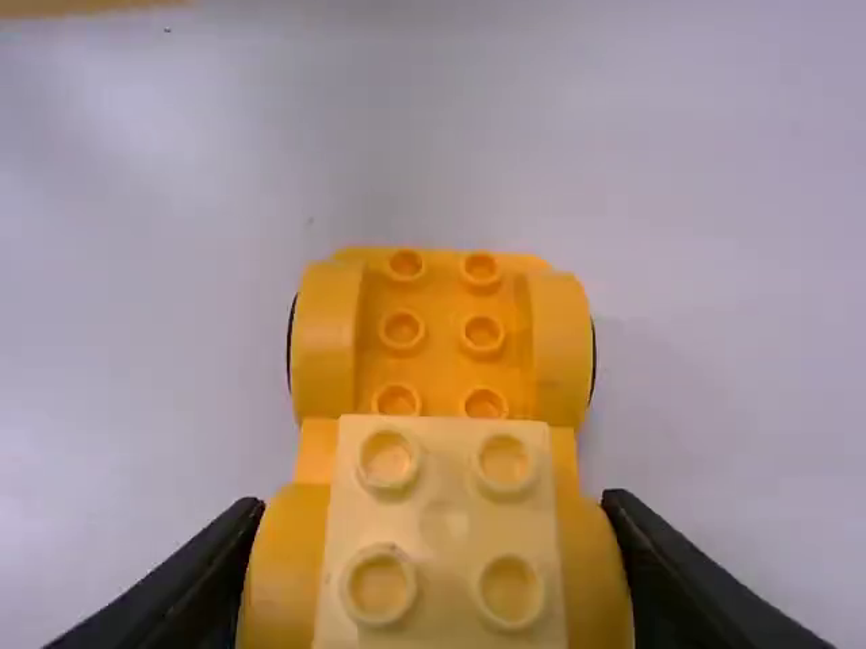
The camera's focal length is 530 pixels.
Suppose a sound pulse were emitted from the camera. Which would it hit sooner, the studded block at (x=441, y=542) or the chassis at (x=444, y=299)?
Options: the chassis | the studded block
the studded block

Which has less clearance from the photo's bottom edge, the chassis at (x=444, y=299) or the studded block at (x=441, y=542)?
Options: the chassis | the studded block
the studded block

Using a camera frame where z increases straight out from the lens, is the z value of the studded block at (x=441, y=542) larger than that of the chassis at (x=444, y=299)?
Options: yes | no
no

